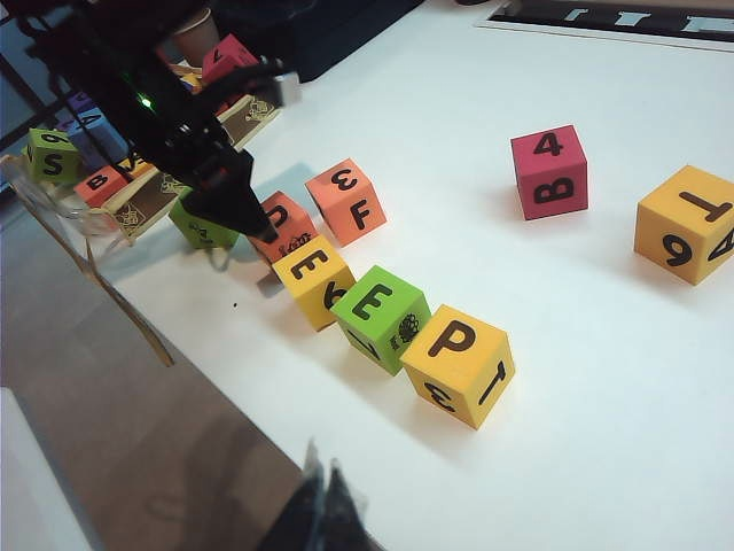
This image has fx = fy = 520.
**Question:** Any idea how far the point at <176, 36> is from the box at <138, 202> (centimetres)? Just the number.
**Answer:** 31.4

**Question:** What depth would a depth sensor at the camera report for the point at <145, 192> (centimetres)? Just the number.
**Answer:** 60.8

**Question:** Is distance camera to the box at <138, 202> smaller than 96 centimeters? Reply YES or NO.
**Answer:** YES

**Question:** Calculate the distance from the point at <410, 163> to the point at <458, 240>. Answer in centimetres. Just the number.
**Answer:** 13.1

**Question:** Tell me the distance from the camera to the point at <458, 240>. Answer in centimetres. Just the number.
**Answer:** 45.9

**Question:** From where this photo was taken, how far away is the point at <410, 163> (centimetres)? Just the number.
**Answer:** 55.0

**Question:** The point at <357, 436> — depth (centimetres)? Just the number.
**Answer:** 36.7

